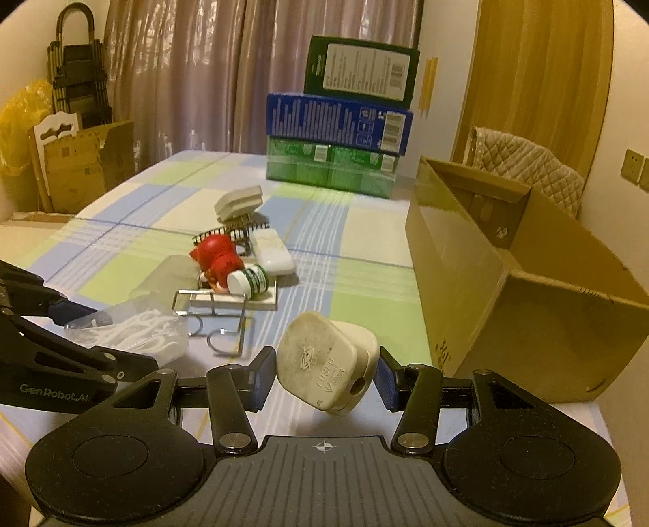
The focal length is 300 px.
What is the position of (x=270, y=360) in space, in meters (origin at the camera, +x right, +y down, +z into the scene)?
(-0.023, 0.035, 0.127)

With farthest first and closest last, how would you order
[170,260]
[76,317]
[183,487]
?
1. [170,260]
2. [76,317]
3. [183,487]

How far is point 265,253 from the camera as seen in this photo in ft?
1.112

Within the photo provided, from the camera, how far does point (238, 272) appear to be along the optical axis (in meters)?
0.293

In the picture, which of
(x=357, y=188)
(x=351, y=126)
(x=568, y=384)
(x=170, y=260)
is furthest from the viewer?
(x=357, y=188)

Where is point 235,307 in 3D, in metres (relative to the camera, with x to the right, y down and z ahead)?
(-0.088, 0.027, 0.293)

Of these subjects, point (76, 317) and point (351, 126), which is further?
point (351, 126)

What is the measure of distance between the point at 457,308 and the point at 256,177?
527 mm

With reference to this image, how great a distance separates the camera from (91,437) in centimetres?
4.6

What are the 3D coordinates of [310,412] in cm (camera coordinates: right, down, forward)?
(-1.0, 9.8, 21.0)

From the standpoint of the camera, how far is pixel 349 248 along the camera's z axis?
0.419 metres

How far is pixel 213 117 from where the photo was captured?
1441 mm

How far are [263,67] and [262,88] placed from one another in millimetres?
123

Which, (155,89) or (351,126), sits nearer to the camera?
(351,126)

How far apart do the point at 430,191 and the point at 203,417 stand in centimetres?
33.3

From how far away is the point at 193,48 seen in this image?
3.879ft

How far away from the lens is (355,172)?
57.2 centimetres

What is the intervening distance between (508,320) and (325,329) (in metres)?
0.126

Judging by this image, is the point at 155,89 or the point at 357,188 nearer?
the point at 357,188

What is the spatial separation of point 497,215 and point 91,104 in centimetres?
214.2

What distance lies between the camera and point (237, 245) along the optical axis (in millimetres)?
390

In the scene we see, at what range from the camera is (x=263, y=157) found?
752 mm

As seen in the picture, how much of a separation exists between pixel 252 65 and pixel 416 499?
1655 millimetres
